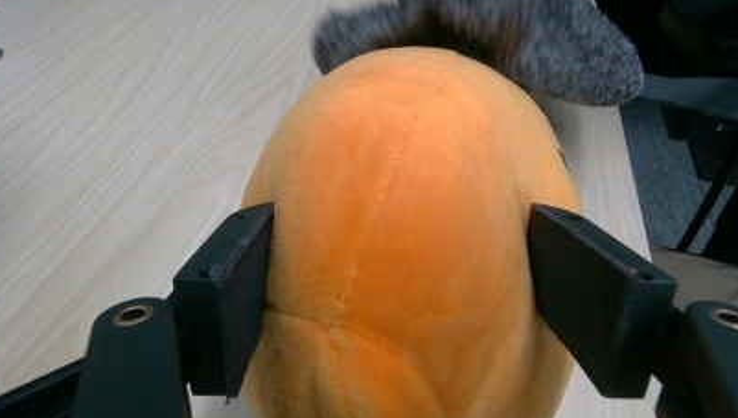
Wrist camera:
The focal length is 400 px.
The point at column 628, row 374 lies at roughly 0.069 m from the camera.
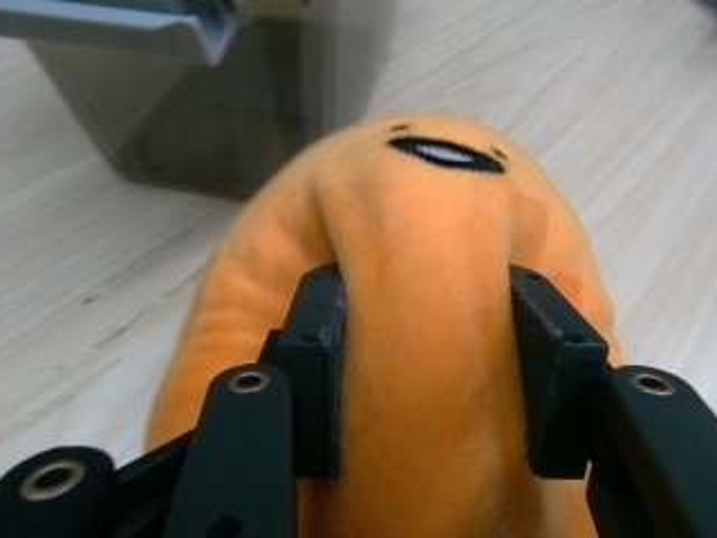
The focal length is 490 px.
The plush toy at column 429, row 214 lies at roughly 0.096 m from the camera.
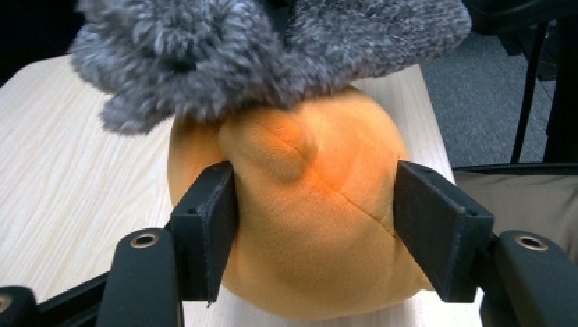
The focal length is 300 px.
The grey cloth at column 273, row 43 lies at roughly 0.079 m from the camera.
